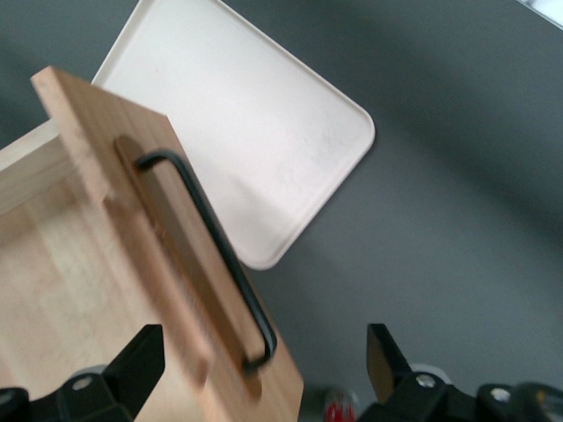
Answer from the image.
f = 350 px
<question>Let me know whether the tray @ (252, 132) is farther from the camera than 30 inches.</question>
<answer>no</answer>
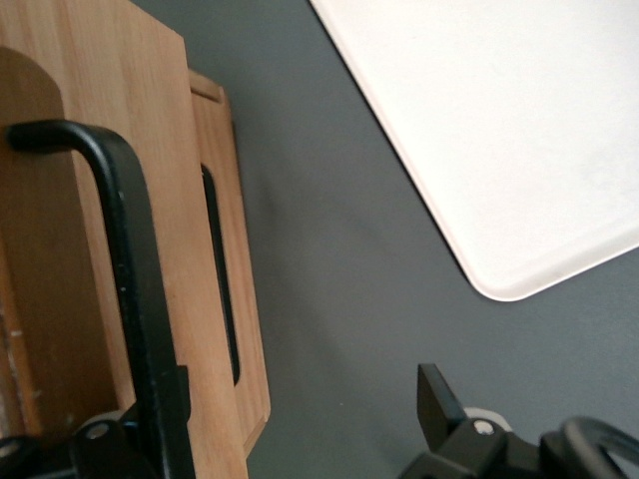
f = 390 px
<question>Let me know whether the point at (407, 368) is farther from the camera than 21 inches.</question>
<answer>no</answer>
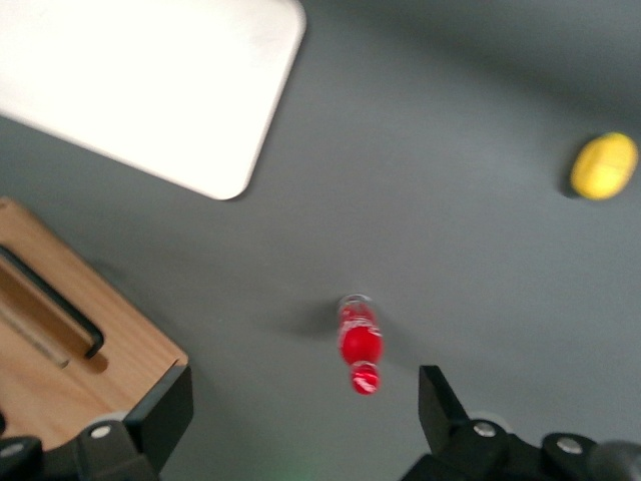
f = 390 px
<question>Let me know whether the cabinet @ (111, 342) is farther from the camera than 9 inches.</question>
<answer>yes</answer>
